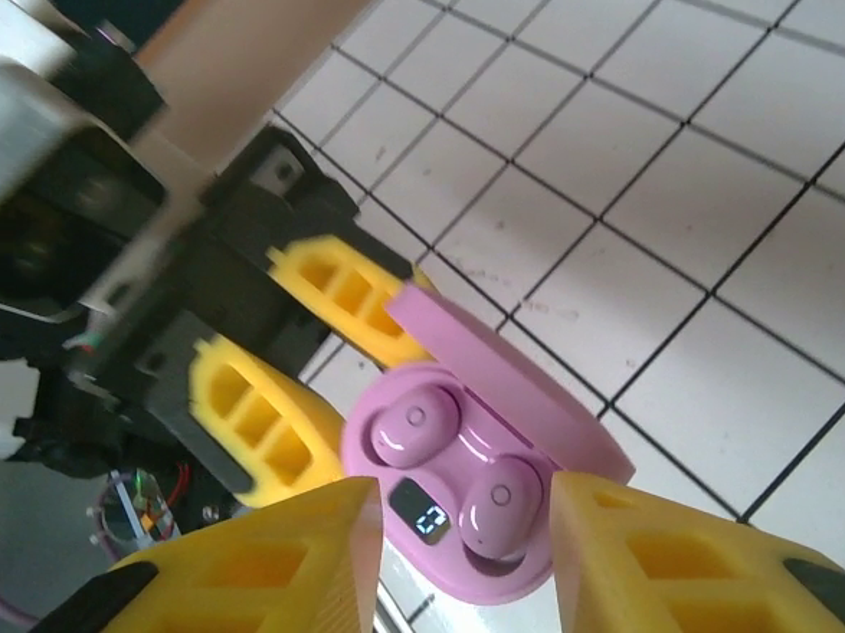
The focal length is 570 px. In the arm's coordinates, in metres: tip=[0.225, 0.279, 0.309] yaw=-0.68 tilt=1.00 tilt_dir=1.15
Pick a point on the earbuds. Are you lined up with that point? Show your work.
Earbuds: pixel (412, 433)
Where the gripper would land if lowered vertically: (515, 519)
Gap right in the image ~ -0.021 m
Gap up in the image ~ 0.018 m
Image right, in the arm's axes = (cos(yaw), sin(yaw)) = (cos(-0.68), sin(-0.68)) = (0.778, -0.629)
Image up, in the arm's axes = (-sin(yaw), cos(yaw)) = (0.629, 0.778)
Move = gap right * image right + gap up * image up = -0.021 * (0.778, -0.629) + 0.018 * (0.629, 0.778) = (-0.005, 0.027) m
Goal = tip + move = (0.225, 0.279) + (-0.005, 0.027) = (0.220, 0.306) m
Distance to move = sqrt((-0.005)**2 + 0.027**2) = 0.027 m
Lined up (within 0.02 m)? 0.027 >= 0.02, so no
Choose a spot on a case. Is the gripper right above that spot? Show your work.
Case: pixel (426, 568)
Where the gripper would land if lowered vertically: (515, 519)
Gap right in the image ~ -0.022 m
Gap up in the image ~ -0.009 m
Image right, in the arm's axes = (cos(yaw), sin(yaw)) = (cos(-0.68), sin(-0.68)) = (0.778, -0.629)
Image up, in the arm's axes = (-sin(yaw), cos(yaw)) = (0.629, 0.778)
Move = gap right * image right + gap up * image up = -0.022 * (0.778, -0.629) + (-0.009) * (0.629, 0.778) = (-0.023, 0.007) m
Goal = tip + move = (0.225, 0.279) + (-0.023, 0.007) = (0.202, 0.286) m
Distance to move = sqrt((-0.023)**2 + 0.007**2) = 0.024 m
Lined up (within 0.02 m)? 0.024 >= 0.02, so no
